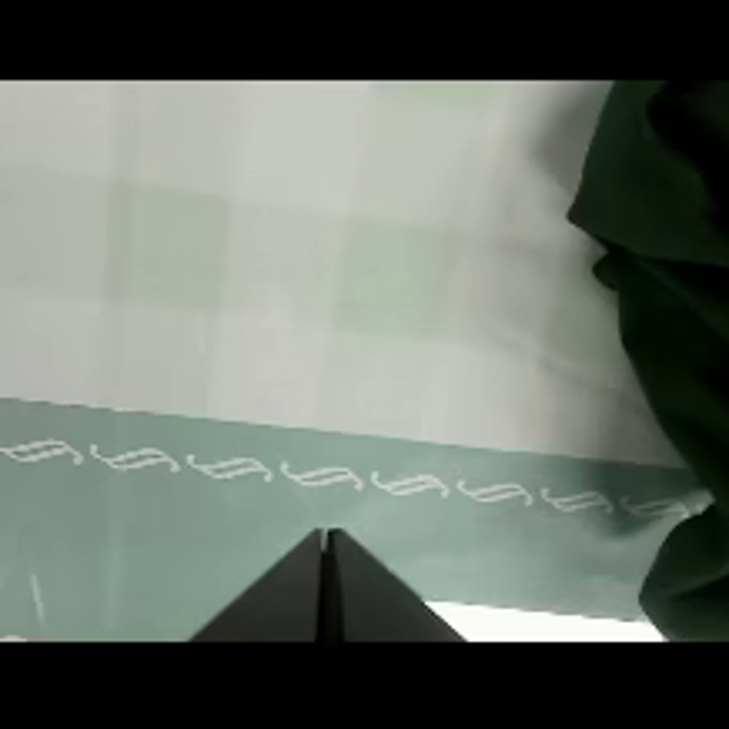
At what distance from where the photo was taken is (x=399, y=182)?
0.897 ft

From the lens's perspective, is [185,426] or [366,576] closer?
[366,576]

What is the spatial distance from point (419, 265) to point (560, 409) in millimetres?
88

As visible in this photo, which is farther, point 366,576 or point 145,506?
point 145,506

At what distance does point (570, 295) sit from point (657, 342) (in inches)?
1.41

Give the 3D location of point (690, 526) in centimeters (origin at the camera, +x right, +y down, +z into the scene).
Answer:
(13.0, 6.5, 31.2)

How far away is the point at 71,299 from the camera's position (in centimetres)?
26.3

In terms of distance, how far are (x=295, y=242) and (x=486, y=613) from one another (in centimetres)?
19.2

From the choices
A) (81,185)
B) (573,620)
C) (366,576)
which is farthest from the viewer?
(573,620)

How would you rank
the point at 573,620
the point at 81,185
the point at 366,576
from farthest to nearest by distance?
the point at 573,620 → the point at 81,185 → the point at 366,576

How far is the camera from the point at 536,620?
1.165ft

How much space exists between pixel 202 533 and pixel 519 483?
13.5 cm

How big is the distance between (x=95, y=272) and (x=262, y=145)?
72mm

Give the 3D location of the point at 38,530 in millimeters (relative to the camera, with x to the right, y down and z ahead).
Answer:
(-128, 65, 292)

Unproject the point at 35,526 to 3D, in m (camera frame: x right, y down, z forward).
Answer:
(-0.129, 0.064, 0.291)

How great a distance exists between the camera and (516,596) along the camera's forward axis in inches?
13.74

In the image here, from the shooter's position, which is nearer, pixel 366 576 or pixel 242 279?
pixel 366 576

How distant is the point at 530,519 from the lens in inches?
13.18

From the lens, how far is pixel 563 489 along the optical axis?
0.332 metres

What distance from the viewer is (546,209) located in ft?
0.942

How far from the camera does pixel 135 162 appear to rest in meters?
0.253

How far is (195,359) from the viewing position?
0.279 metres
